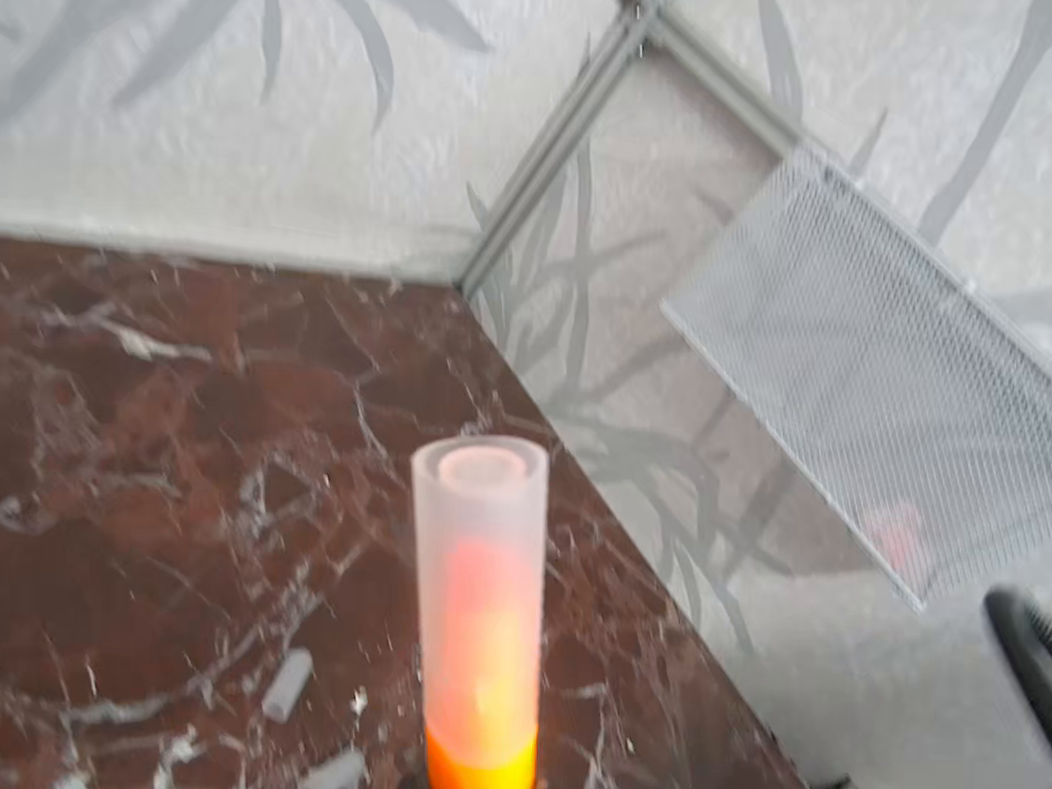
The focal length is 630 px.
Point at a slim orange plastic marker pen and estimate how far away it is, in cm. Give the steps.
Location: (484, 733)
Opposite edges: (426, 726), (537, 726)
Span in pixels = 537 - 426 = 111 px
Real span ≈ 1.4 cm
Depth = focal length × real span / span in pixels = 630 × 1.4 / 111 = 7.9 cm
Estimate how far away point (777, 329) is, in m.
0.605
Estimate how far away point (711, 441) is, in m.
0.722
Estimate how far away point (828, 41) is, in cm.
60.2
